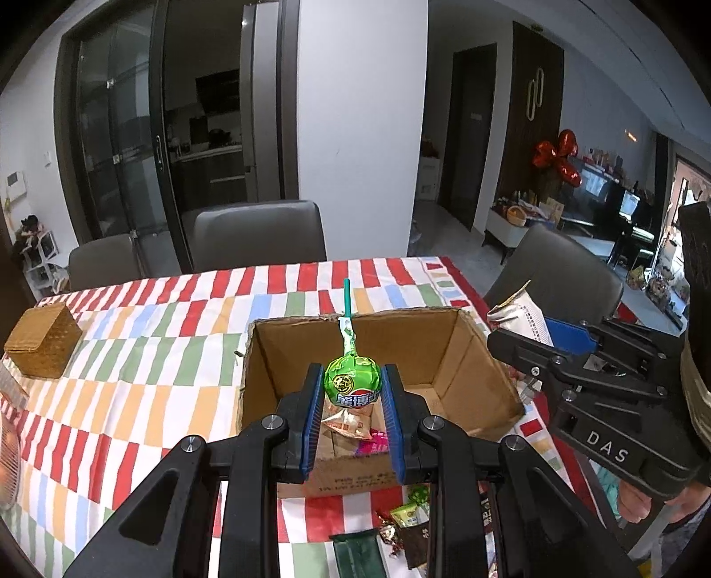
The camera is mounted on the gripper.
**Question:** Of the two, the table at pixel [147, 355] and point [361, 134], which is closest to the camera?
**Answer:** The table at pixel [147, 355].

**Question:** checking depth order, the green lollipop at pixel [353, 379] or the open cardboard box at pixel [480, 355] nearer the camera?
**Answer:** The green lollipop.

**Question:** Say whether point [531, 133] sits closer to the lens than point [158, 183] does. True or false?
**Answer:** False.

**Question:** From this vantage point, how far off is point [402, 337]? Answer in millimeters.
**Answer:** 308 mm.

**Question:** I'd like to know the distance between the open cardboard box at pixel [480, 355] and point [158, 183]. Answer in millimeters.
**Answer:** 1657 mm.

**Question:** In this picture, how far from the camera is point [377, 183]? Answer in millimeters.
**Answer:** 1283 mm.

**Question:** how far is it the green lollipop at pixel [353, 379] to the table at pixel [147, 355]
Answer in millimeters.
**Answer:** 480 mm.

